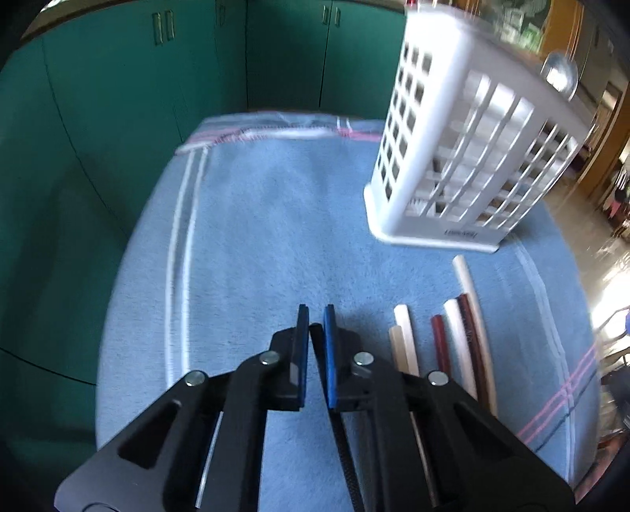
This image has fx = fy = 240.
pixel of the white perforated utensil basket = (464, 158)
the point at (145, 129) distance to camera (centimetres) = 44
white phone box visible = NO.
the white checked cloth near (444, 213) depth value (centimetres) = White checked cloth not visible.
